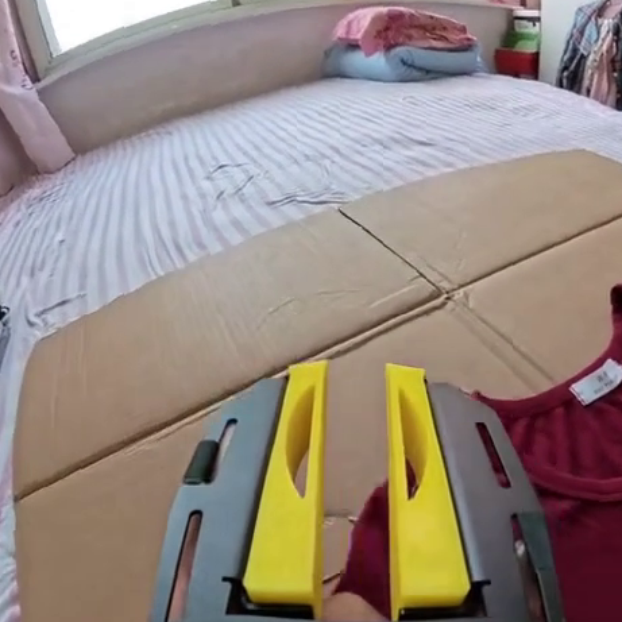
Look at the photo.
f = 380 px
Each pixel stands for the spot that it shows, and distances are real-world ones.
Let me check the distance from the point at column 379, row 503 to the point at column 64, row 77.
Approx. 2.369 meters
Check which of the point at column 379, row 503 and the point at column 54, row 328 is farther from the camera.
The point at column 54, row 328
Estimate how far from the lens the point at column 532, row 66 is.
Approx. 2.259 meters
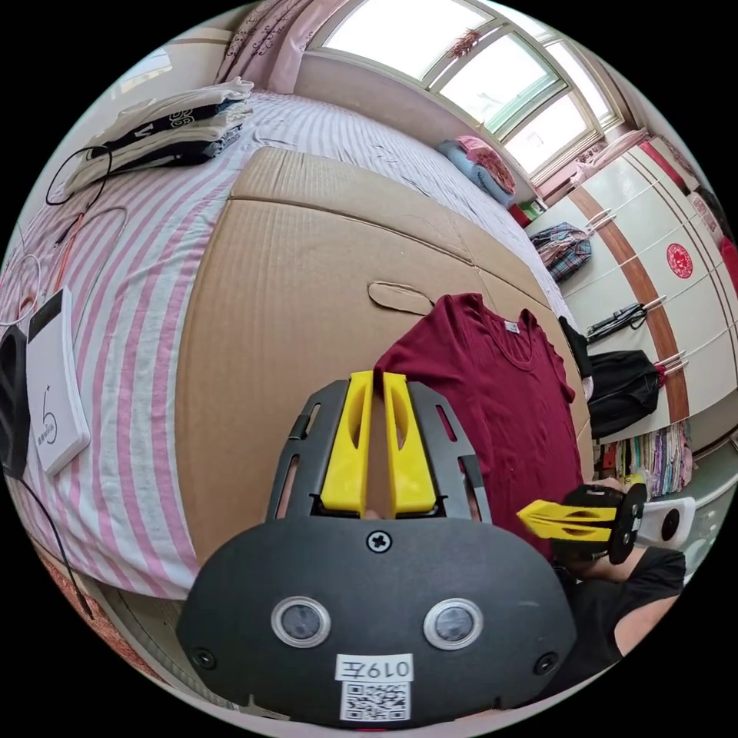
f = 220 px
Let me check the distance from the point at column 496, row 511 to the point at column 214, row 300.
Approx. 0.498 meters
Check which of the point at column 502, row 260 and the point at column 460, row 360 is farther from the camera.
The point at column 502, row 260
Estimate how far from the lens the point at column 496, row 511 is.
Approx. 0.277 meters
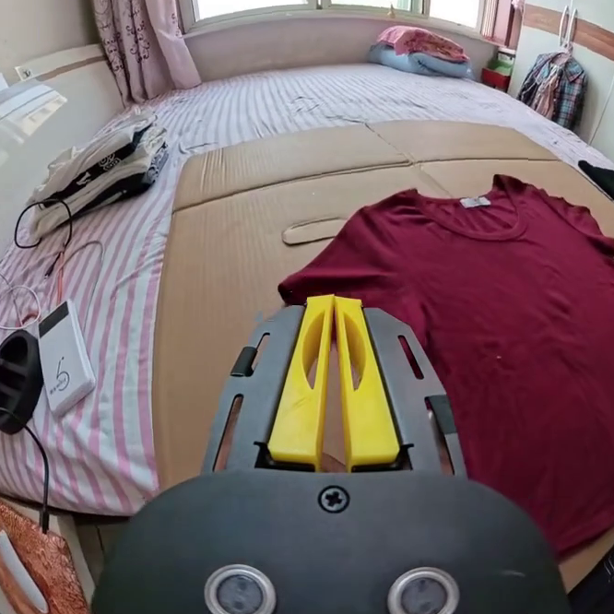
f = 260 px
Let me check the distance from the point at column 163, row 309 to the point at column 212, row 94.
Approx. 1.656 meters
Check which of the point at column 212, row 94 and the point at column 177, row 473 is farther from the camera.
The point at column 212, row 94
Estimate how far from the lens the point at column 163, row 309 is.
Approx. 0.389 meters
